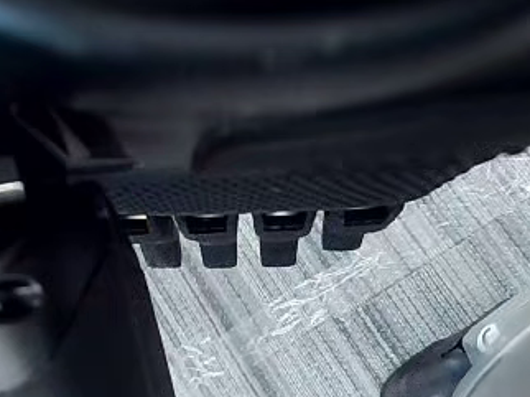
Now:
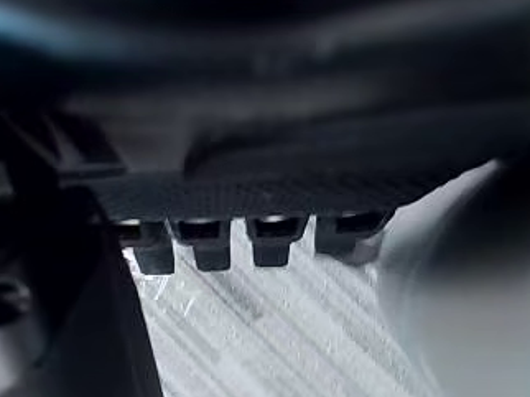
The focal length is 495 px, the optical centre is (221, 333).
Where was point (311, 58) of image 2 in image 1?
on the gripper
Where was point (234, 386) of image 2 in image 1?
out of view
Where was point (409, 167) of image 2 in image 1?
on the gripper
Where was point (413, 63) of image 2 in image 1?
on the gripper
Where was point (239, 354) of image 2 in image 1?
out of view
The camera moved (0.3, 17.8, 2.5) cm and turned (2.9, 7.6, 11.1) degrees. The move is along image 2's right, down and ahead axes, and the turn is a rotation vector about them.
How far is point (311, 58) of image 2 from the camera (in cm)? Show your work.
Match in image 1: it moves with the camera, so can't triangulate
Depth ~ 4.5 cm
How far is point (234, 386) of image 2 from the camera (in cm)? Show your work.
Match in image 1: out of view, so can't triangulate
Depth ~ 58.8 cm
